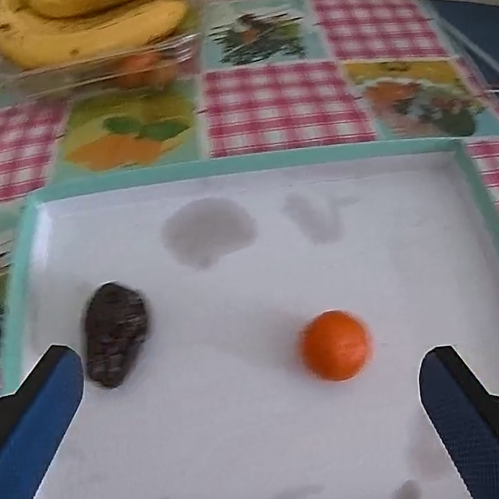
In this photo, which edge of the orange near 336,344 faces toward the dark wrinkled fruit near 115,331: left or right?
Left.

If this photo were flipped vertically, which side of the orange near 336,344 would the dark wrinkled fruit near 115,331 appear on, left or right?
Left.

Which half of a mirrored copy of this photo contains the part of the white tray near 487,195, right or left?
Left.

